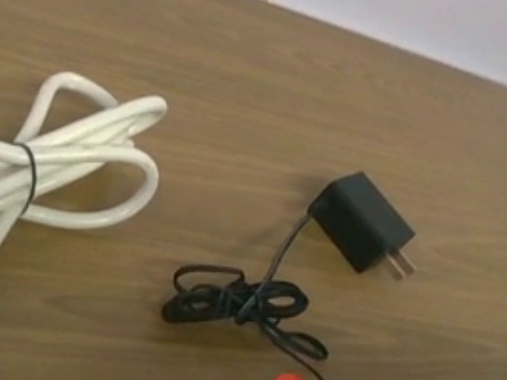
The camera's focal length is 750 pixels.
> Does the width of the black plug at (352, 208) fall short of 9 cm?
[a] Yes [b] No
[a]
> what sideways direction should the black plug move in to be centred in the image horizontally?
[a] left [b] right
[a]
